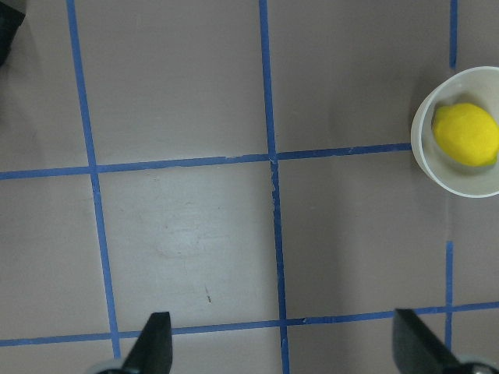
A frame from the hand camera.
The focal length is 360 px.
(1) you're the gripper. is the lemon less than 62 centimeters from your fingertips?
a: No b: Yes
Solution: b
